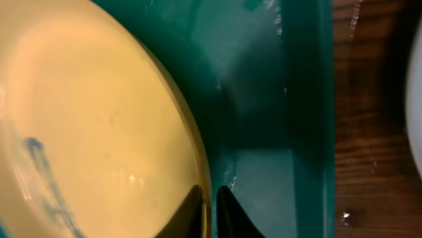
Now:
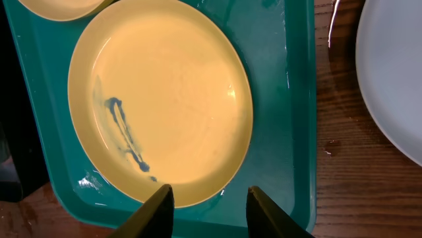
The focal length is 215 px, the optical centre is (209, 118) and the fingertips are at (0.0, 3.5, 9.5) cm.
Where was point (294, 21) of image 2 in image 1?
[298, 27]
